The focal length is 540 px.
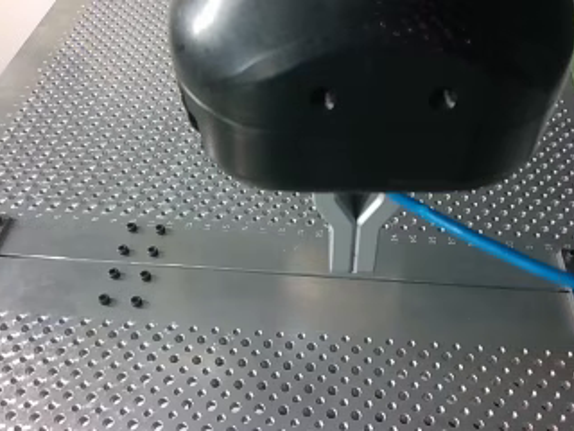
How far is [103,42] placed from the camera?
82.9 centimetres

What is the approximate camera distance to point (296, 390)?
45.8 cm

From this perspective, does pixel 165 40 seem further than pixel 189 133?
Yes

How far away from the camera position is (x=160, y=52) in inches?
31.84

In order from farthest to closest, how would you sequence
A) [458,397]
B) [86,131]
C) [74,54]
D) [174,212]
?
[74,54]
[86,131]
[174,212]
[458,397]

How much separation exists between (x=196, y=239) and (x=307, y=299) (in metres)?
0.137

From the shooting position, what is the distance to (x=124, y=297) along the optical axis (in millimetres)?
526

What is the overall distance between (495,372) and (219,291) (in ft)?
0.860

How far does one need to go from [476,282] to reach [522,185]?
0.158 meters

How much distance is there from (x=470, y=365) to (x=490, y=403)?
0.035 metres

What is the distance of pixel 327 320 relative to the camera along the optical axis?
0.503 metres

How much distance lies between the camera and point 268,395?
1.495 feet

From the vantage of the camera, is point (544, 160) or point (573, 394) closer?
point (573, 394)

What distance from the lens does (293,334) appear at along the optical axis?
494mm

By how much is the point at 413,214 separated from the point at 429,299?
111 mm

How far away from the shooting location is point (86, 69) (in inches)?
30.86

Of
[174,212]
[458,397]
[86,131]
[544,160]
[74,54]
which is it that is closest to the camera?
[458,397]

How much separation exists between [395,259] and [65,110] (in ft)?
1.529

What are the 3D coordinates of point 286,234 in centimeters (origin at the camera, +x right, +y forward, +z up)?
(-0.1, 57.5, -2.0)

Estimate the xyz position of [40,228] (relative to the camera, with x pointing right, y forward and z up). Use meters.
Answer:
(-0.258, 0.585, -0.014)

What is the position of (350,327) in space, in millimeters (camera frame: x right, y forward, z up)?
(59, 497, -103)

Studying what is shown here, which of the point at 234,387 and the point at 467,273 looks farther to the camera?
the point at 467,273

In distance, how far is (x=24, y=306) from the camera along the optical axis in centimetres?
52.1
